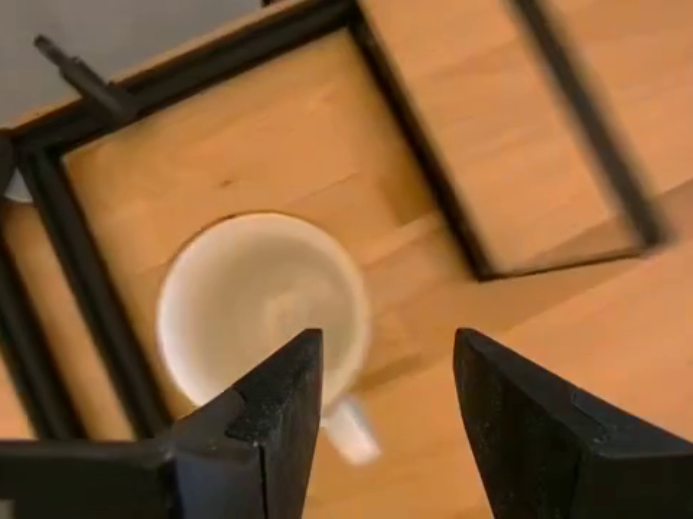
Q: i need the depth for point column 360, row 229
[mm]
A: 316 millimetres
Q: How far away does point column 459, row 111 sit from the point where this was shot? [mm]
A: 281 millimetres
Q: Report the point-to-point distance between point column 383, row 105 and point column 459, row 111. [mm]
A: 62 millimetres
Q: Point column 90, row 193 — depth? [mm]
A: 311 millimetres
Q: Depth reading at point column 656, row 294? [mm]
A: 319 millimetres
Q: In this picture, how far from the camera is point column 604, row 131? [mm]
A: 283 millimetres
